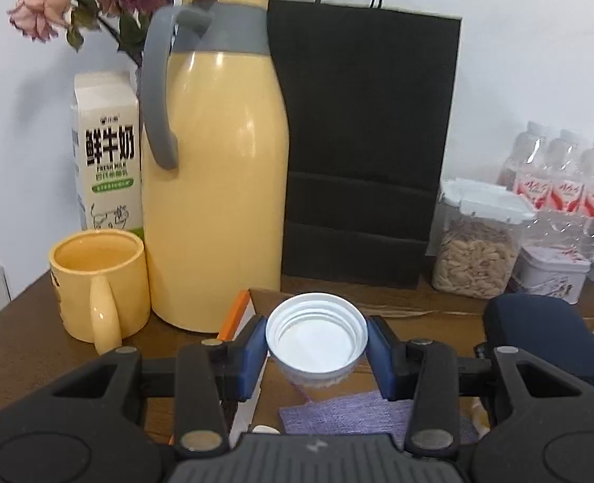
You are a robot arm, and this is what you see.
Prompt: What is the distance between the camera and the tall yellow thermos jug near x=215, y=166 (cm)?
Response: 30.9

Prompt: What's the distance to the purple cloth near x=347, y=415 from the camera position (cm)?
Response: 27.0

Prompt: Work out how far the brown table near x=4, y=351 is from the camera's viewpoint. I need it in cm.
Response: 28.9

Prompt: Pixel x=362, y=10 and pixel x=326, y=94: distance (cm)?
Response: 10.7

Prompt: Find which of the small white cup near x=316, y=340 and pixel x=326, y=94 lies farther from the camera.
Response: pixel x=326, y=94

